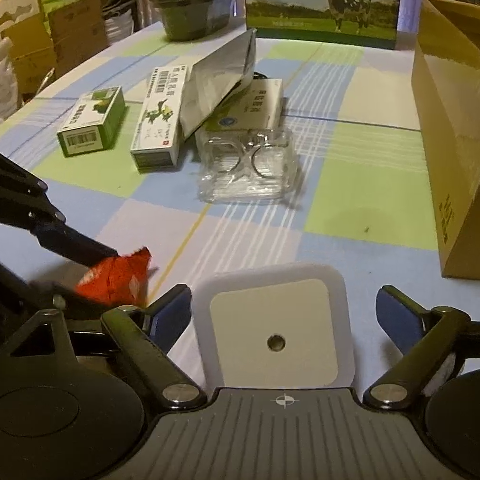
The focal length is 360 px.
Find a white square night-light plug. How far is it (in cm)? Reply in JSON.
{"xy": [275, 327], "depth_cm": 11.5}
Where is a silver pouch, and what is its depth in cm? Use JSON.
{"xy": [219, 80], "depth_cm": 28.3}
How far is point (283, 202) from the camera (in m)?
0.269
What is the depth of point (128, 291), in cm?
17.7
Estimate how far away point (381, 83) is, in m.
0.447
